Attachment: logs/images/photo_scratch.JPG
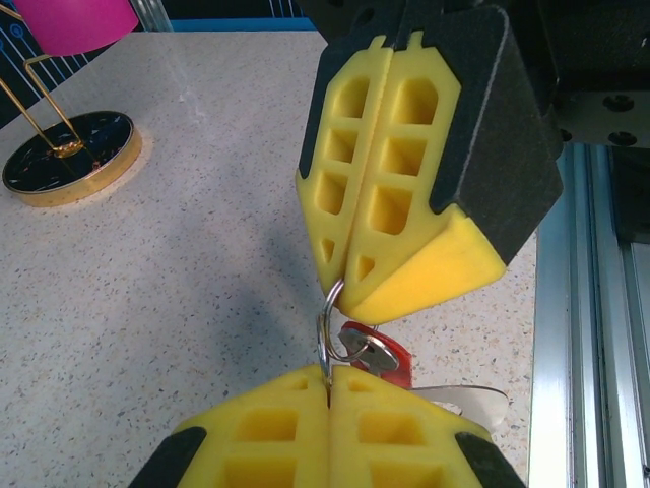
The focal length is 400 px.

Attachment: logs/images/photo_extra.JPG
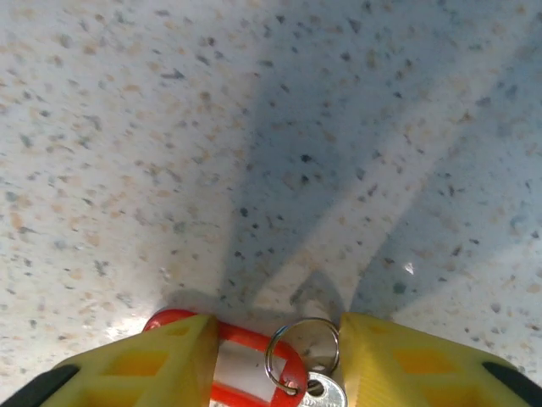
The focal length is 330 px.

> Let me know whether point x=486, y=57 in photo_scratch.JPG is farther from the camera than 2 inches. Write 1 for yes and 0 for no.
1
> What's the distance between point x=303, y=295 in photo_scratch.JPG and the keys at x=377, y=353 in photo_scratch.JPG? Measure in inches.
7.9 inches.
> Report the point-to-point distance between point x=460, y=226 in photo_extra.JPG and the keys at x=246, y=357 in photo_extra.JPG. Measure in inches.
2.7 inches.
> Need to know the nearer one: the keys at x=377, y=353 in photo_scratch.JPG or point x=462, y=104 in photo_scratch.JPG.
Point x=462, y=104 in photo_scratch.JPG.
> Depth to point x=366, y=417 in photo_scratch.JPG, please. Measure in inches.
2.8 inches.
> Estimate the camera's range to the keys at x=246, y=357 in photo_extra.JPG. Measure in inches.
3.7 inches.
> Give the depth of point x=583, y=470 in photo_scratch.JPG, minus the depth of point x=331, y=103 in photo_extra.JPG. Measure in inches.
5.2 inches.
